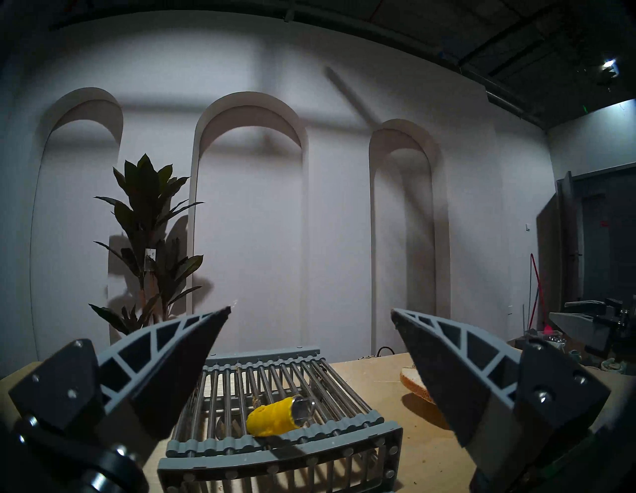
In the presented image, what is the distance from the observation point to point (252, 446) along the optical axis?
0.192 metres

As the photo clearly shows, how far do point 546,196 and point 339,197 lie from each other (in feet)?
11.194

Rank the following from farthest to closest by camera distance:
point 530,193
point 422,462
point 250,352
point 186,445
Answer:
1. point 530,193
2. point 250,352
3. point 422,462
4. point 186,445

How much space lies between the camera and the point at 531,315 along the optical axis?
8.624 ft

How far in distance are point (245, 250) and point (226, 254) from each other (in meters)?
0.137

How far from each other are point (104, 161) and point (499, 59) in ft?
16.400

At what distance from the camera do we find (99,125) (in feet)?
4.895

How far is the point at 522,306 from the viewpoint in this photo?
259.2cm

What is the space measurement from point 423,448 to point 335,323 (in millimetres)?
1497

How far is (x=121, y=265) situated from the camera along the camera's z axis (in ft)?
4.462

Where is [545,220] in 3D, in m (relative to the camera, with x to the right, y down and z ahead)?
(3.261, -0.333, 2.860)

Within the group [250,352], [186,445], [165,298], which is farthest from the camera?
[165,298]

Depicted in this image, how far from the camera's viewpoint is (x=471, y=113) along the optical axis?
228.3cm

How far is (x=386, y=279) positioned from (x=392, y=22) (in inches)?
156.16

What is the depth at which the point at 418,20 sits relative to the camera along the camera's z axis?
9.826 ft

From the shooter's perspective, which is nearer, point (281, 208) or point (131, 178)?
point (131, 178)

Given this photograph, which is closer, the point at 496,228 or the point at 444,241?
the point at 444,241

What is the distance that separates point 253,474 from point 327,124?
1984mm

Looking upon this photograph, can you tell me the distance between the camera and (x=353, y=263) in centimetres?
178.9

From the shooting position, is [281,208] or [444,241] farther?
[444,241]

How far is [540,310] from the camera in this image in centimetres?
270.2

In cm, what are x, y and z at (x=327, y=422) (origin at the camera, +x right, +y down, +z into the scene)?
(1.5, 18.0, 22.7)

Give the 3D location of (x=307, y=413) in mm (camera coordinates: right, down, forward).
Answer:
(-3, 113, 151)
